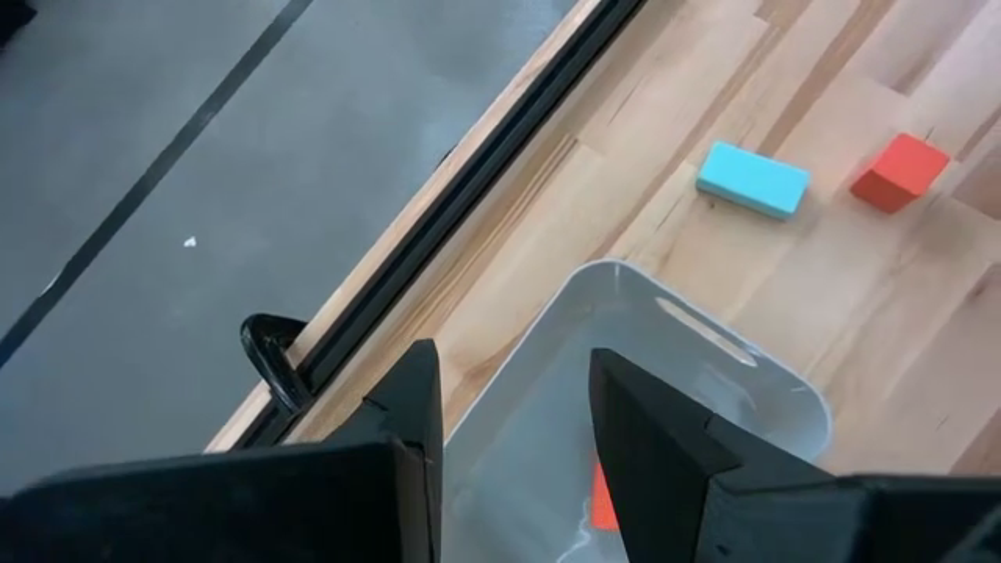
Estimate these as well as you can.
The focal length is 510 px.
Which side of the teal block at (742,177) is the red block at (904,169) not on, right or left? left
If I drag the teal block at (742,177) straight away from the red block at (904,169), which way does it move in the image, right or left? left
